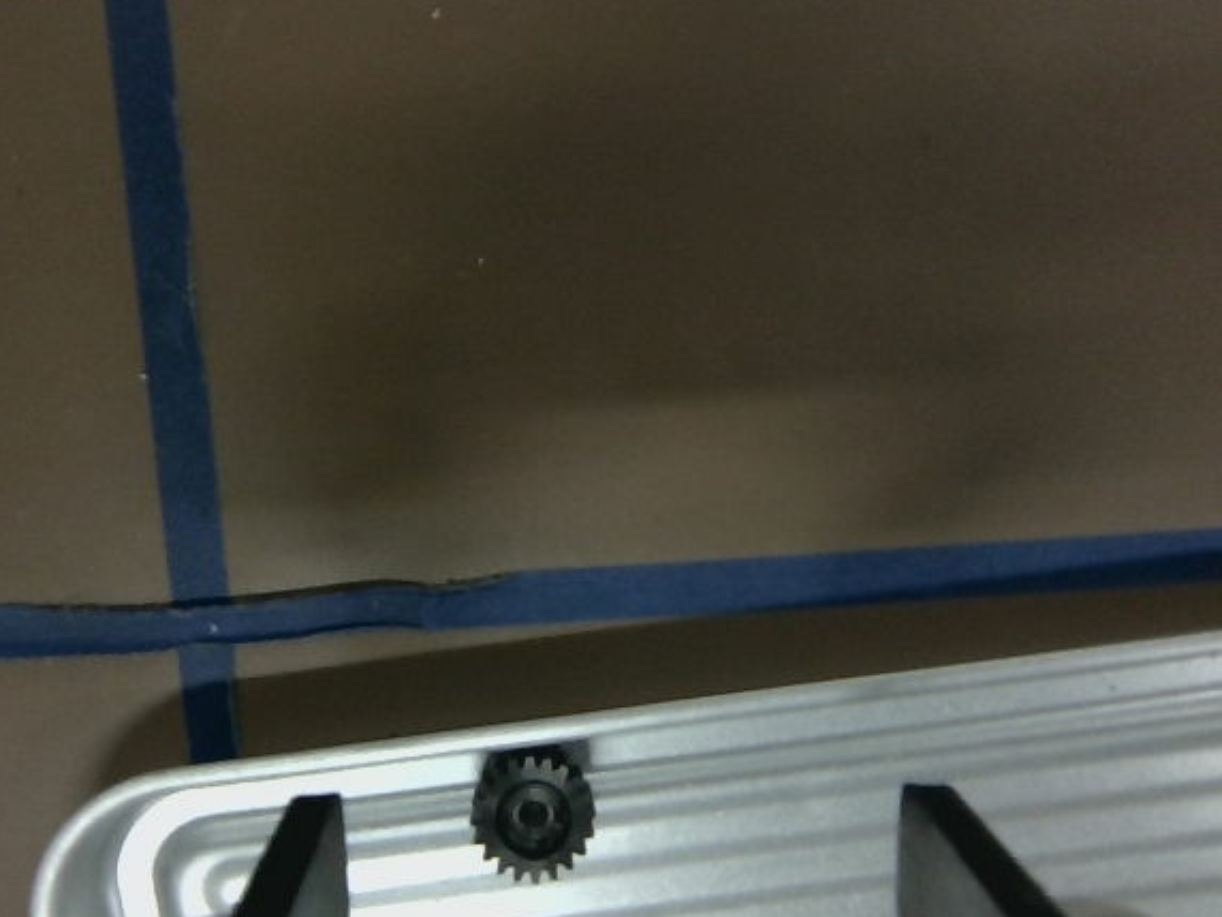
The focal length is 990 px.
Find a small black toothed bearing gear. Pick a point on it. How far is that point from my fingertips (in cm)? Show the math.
Where the fingertips would meet: pixel (615, 821), depth ≈ 16.0 cm
Small black toothed bearing gear: pixel (530, 804), depth ≈ 18.6 cm
Ahead = object depth - fingertip depth = 18.6 - 16.0 = 2.6 cm
Right of the fingertips ≈ -1.4 cm
Down from the fingertips ≈ 0.6 cm
Distance = √(ahead² + right² + down²) = √(2.6² + (-1.4)² + 0.6²) = 3.0 cm
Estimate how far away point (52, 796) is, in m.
0.19
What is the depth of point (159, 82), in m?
0.17
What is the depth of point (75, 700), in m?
0.19
